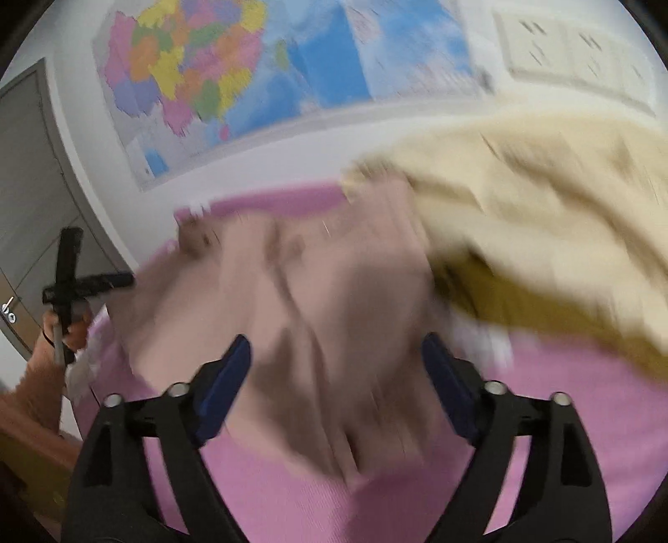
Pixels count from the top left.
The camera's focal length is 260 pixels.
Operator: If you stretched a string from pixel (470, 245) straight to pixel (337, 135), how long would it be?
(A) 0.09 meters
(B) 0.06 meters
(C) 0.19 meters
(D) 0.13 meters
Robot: (C)
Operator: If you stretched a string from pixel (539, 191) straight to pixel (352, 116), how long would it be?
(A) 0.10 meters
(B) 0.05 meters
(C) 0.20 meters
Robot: (C)
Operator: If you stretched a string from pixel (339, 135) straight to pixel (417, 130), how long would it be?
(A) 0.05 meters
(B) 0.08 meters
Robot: (B)
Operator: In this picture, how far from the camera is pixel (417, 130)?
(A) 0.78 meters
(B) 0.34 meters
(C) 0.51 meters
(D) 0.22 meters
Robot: (D)
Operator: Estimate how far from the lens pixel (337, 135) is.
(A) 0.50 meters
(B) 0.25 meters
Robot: (B)
